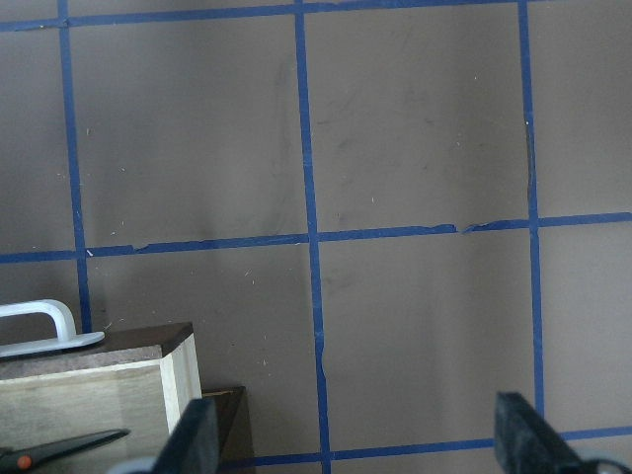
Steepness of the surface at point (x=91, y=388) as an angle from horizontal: 5 degrees
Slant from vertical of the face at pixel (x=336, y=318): 90 degrees
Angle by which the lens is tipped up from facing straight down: 3 degrees
